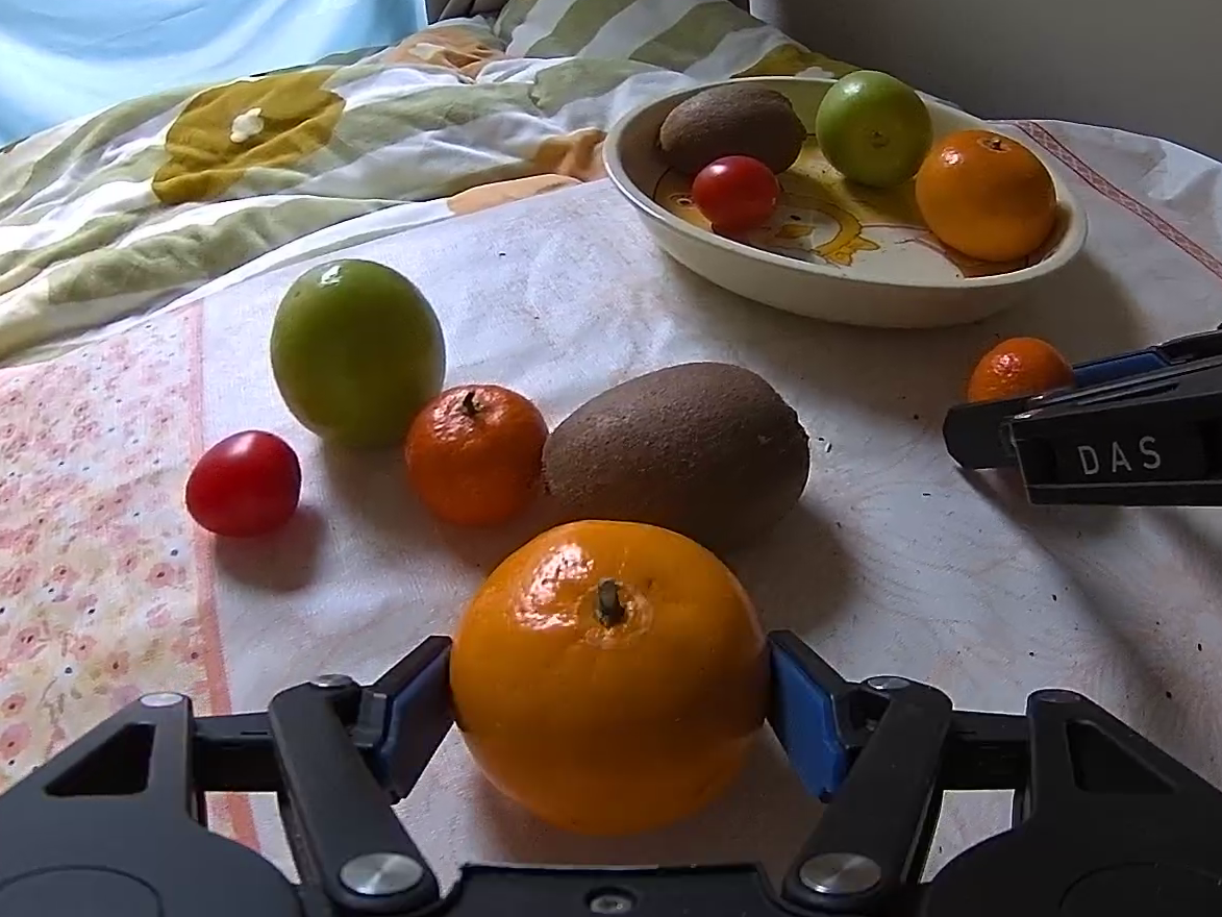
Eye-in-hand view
Q: I want to know how far the cloth-covered worktop at pixel (989, 586) is from the large glossy orange at pixel (611, 674).
A: 12.1 cm.
Q: 10 cm wide hole, the large glossy orange pass or not
(yes/no)
A: Yes.
Q: Please tell me the depth of the cloth-covered worktop as seen from the camera.
A: 18.6 cm.
